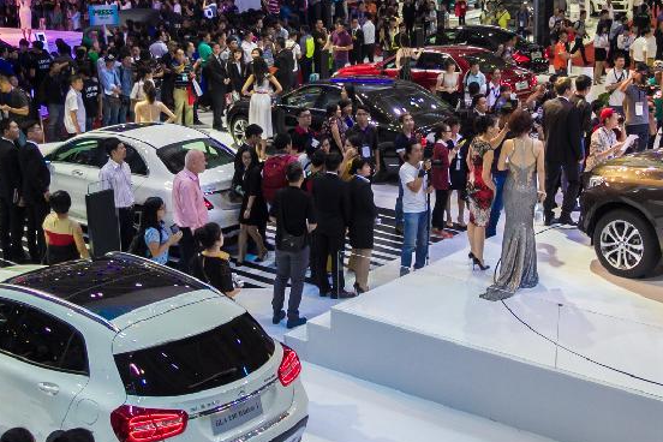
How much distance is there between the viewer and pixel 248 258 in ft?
35.0

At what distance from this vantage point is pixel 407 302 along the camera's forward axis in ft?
26.6

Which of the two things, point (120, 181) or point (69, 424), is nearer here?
point (69, 424)

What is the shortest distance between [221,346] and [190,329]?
0.22 metres

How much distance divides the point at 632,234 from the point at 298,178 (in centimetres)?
307

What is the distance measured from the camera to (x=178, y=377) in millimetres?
5586

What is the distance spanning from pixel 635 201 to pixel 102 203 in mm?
5001

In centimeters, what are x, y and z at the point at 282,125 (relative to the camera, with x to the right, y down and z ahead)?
(-72, -142, 1411)

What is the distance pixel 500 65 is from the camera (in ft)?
57.6

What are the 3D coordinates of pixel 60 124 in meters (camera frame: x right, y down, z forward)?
(-4.26, -1.52, 15.18)

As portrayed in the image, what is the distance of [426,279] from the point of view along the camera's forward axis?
8482mm

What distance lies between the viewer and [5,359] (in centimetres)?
599

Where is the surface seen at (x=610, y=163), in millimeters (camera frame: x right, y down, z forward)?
(2637, -540, 8736)

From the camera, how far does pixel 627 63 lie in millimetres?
20964

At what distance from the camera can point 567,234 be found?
32.8 feet

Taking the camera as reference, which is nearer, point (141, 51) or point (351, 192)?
point (351, 192)

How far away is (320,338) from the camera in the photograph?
326 inches

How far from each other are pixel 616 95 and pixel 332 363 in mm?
5756

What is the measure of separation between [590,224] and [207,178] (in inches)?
160

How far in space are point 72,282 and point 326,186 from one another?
311 centimetres

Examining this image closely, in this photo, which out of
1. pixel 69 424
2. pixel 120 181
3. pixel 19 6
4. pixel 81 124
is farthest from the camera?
pixel 19 6

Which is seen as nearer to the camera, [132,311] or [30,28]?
[132,311]

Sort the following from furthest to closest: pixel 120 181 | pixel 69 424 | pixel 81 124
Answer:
pixel 81 124
pixel 120 181
pixel 69 424
